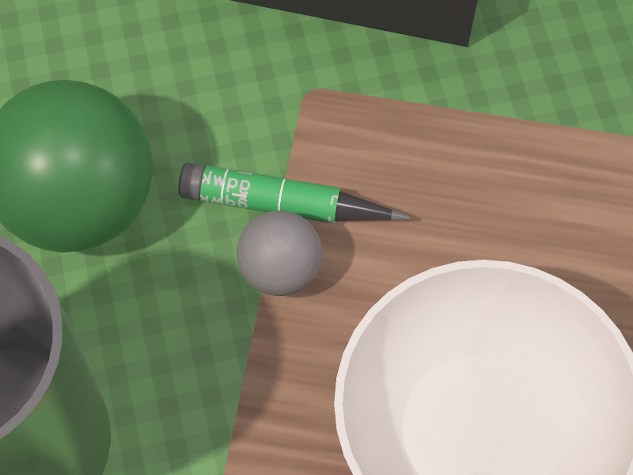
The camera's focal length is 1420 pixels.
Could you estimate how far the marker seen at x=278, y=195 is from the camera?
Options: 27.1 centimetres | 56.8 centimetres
56.8 centimetres

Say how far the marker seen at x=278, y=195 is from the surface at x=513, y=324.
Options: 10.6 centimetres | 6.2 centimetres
10.6 centimetres

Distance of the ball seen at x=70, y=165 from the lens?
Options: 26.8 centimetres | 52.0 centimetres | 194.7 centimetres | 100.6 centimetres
52.0 centimetres

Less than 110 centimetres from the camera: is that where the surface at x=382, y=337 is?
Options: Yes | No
Yes

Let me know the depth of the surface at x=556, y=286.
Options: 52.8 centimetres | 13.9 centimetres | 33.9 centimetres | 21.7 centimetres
52.8 centimetres

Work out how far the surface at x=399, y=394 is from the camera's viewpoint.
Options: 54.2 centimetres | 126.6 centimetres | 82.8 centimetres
54.2 centimetres

